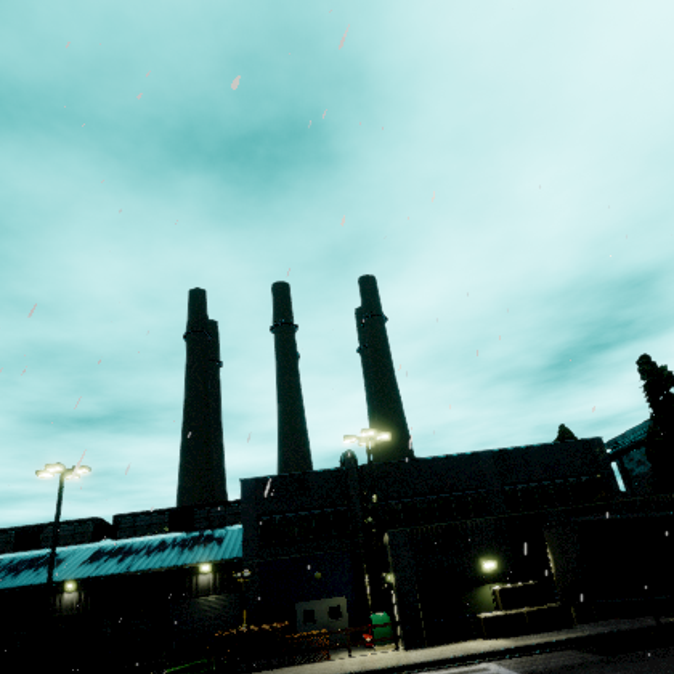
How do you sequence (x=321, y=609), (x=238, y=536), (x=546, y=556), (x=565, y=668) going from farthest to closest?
(x=238, y=536) > (x=321, y=609) > (x=546, y=556) > (x=565, y=668)

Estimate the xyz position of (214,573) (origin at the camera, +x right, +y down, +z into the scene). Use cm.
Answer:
(-900, 1740, 3811)

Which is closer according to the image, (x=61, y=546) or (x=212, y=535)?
(x=212, y=535)

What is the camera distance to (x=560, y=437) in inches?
2203

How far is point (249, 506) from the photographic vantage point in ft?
108

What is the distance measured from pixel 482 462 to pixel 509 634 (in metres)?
13.3

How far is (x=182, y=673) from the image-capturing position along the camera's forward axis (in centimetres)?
2665

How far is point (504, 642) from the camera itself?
21041mm

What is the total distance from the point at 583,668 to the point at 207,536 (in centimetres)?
2876

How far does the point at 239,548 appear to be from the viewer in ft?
114

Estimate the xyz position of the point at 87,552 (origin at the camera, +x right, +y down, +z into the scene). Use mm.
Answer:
(-17858, 15485, 37309)

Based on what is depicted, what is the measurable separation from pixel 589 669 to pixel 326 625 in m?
18.9

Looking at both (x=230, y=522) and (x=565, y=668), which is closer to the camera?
(x=565, y=668)

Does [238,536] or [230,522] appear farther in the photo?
[230,522]

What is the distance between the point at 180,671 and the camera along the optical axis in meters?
26.5

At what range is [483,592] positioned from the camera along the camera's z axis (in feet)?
79.6

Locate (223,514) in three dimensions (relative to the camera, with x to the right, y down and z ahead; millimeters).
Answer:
(-9371, 14733, 42947)

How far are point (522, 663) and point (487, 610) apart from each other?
6.70 m

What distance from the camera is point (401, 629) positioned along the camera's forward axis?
76.3 feet

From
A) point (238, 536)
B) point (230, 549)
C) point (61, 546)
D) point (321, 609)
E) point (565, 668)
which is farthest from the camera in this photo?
point (61, 546)

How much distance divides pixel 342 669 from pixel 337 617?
1143 cm

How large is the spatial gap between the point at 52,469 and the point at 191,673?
12.8 meters

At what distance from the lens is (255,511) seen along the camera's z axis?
108ft
